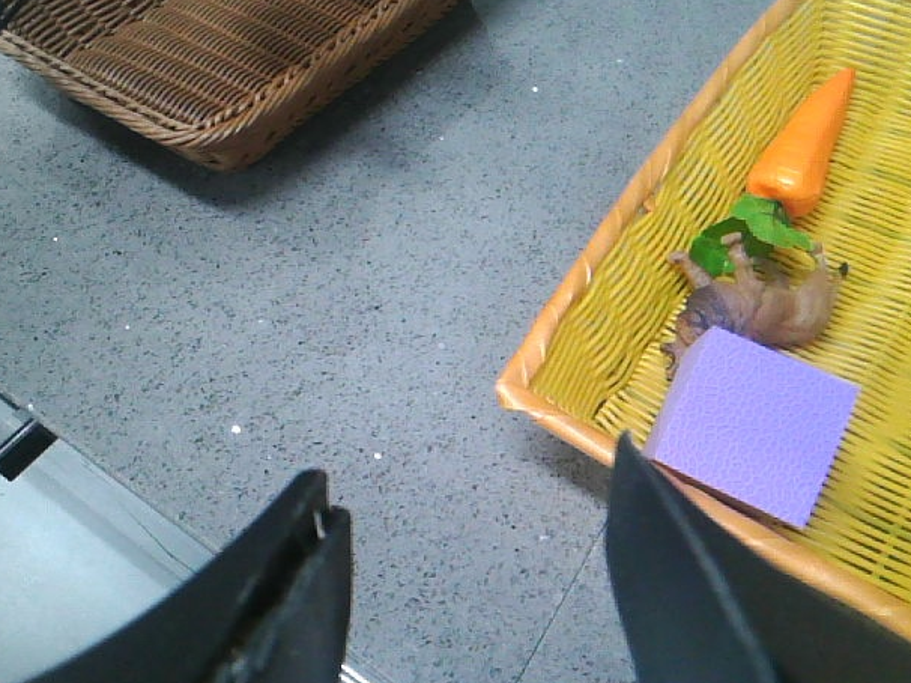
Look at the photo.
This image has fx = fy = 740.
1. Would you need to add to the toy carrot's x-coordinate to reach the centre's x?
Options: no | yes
no
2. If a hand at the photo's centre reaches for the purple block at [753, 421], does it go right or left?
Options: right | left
right
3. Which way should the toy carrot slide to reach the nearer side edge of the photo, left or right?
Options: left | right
right
